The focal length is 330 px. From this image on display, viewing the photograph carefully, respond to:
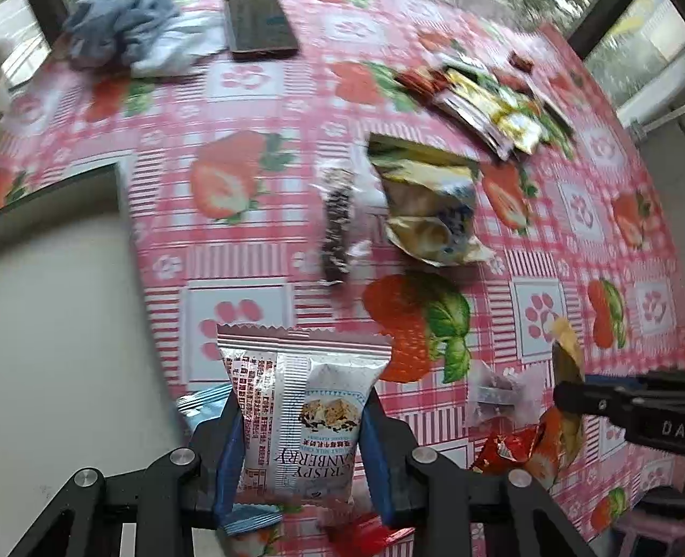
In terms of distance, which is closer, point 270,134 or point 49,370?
point 49,370

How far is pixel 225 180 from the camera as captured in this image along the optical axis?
0.732 ft

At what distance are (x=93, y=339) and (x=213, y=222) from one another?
0.114 m

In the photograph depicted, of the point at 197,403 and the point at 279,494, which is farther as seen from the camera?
the point at 197,403

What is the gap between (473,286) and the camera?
0.790ft

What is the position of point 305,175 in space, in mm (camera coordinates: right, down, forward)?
(-26, -77, 237)

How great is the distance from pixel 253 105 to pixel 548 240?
11.70 inches

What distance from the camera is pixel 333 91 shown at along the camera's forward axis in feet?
0.894

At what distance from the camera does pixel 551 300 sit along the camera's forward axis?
0.849ft

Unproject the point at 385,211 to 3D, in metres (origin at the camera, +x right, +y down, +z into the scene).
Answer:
(0.032, -0.050, 0.243)

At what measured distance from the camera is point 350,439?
99 millimetres

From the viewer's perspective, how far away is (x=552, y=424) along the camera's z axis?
0.224 m

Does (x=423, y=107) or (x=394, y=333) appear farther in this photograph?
(x=423, y=107)

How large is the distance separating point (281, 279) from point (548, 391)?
0.782 ft

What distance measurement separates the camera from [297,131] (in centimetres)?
24.9

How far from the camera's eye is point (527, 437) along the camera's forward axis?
0.192 meters

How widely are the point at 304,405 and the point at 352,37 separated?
1.267ft
